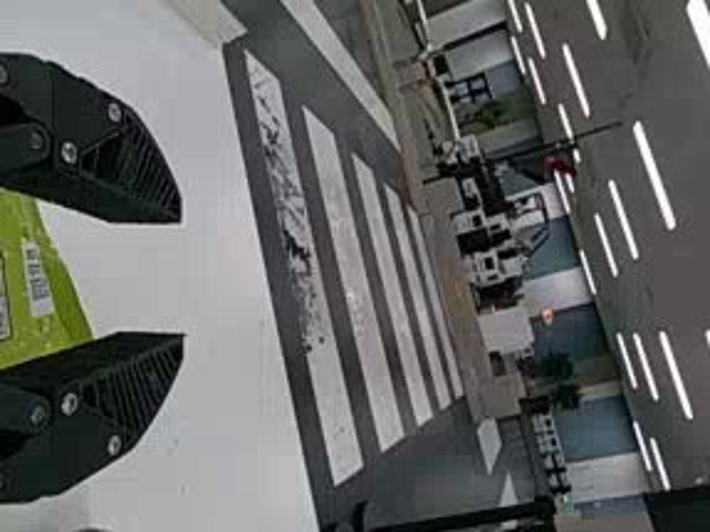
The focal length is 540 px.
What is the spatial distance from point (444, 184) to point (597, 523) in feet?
16.047

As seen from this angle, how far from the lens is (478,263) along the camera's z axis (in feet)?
29.785

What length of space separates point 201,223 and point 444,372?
508.9 cm

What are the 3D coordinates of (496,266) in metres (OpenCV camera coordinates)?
(2.407, 0.005, 9.193)

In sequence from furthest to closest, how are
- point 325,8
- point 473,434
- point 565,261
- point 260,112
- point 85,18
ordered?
1. point 565,261
2. point 473,434
3. point 325,8
4. point 260,112
5. point 85,18

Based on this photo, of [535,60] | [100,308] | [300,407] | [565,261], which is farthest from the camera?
[565,261]

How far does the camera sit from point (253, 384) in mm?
561

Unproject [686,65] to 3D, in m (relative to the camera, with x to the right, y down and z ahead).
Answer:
(2.694, -1.630, 4.361)

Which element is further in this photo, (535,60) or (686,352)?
(535,60)

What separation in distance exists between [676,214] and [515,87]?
10.639 metres

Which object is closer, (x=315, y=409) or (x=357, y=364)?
(x=315, y=409)

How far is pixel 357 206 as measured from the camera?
411.4 centimetres

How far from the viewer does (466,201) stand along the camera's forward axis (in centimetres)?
924.4

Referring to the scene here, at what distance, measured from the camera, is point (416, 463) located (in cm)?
365.8

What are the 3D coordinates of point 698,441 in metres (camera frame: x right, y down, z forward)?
(4.726, 2.422, 7.290)

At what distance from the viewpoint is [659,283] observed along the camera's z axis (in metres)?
7.124

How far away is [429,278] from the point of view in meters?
6.146

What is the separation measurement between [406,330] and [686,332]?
4159mm

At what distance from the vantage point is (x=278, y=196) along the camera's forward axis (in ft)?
9.012

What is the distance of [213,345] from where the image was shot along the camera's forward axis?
1.697 ft

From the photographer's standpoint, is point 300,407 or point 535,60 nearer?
point 300,407

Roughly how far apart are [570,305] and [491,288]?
5177 millimetres

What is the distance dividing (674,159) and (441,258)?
9.704ft
